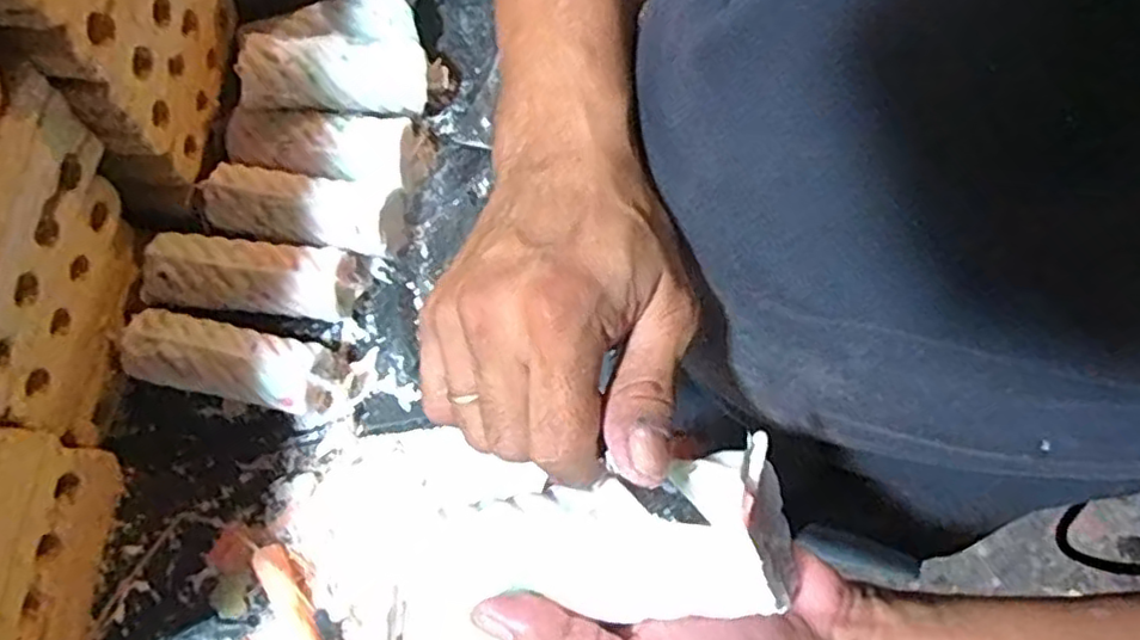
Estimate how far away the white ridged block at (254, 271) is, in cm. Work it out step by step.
Edge pixels: (142, 265), (365, 288)
True size ≈ 16.5 cm
Apparent size = √((365 − 142)² + (288 − 265)²) = 224 px
Focal length ≈ 750 px
Distance from the camera = focal length × true size ÷ apparent size = 750 × 16.5 ÷ 224 = 55.2 cm
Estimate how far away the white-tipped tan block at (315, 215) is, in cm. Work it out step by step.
Edge pixels: (200, 194), (407, 226)
True size ≈ 15.7 cm
Apparent size = √((407 − 200)² + (226 − 194)²) = 209 px
Distance from the camera = focal length × true size ÷ apparent size = 750 × 15.7 ÷ 209 = 56.3 cm
